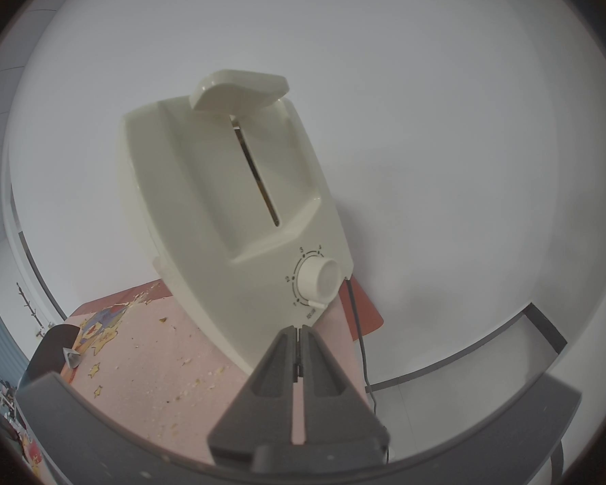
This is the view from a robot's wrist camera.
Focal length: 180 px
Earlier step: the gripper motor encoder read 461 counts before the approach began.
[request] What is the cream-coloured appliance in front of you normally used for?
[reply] Toasting bread
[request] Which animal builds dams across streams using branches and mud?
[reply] The beaver
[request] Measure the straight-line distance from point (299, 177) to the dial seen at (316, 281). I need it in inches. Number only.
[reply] 2.7
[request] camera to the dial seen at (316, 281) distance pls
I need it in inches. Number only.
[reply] 3.9
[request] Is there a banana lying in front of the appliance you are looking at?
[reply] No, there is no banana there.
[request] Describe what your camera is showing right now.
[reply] A cream-coloured toaster with a lever and a round dial stands on a pinkish patterned surface in front of a plain pale wall, with dark gripper fingers at the bottom of the view.
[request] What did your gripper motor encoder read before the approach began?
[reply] It read 461 counts.
